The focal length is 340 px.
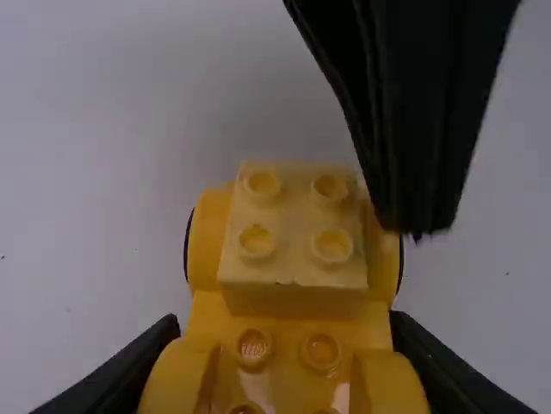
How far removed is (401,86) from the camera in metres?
0.047

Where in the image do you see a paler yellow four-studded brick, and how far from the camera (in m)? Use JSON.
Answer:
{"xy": [293, 220], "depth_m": 0.077}

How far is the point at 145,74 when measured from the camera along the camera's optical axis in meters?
0.176

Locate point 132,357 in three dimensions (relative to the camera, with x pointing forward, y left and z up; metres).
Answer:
(0.067, 0.030, -0.030)

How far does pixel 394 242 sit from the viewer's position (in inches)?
3.24

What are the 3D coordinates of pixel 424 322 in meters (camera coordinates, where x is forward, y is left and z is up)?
(0.106, -0.045, -0.035)

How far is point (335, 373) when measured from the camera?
0.074 metres

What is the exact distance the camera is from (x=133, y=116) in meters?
0.156

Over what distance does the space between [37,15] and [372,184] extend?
9.86 inches

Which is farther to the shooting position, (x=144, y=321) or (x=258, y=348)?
(x=144, y=321)

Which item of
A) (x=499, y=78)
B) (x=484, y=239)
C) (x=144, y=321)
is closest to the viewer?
(x=144, y=321)

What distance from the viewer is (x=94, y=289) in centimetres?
10.6

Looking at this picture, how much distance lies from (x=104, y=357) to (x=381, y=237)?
8.4 centimetres

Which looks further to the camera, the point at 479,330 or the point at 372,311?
the point at 479,330

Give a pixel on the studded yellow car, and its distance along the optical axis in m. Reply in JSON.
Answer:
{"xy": [287, 323], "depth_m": 0.079}

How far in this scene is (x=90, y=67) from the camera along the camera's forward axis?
0.582 ft

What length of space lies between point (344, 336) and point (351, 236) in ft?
0.078

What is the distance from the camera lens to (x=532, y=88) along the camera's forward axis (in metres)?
0.189

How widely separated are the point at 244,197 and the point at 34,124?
12.8cm
